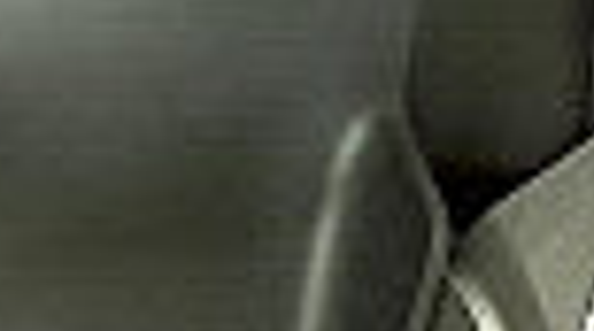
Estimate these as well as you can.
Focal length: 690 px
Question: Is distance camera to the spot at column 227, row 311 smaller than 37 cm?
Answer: yes

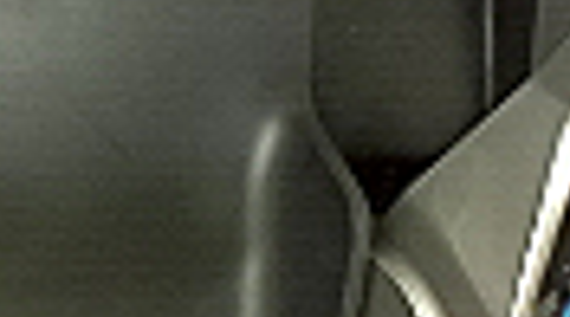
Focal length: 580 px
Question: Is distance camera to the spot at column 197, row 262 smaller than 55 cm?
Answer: yes

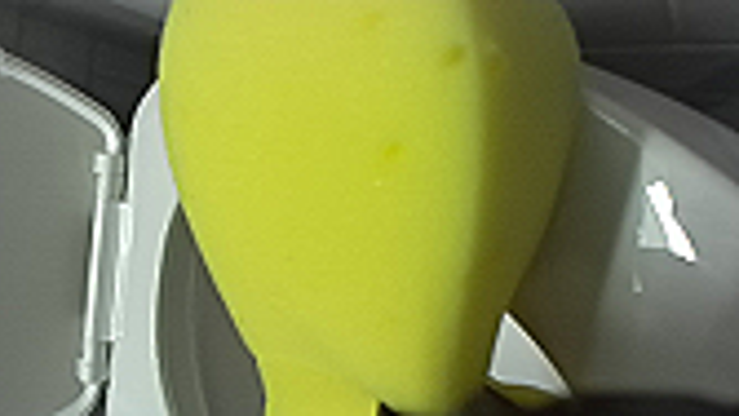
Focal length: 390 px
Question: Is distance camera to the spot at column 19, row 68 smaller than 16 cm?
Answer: no

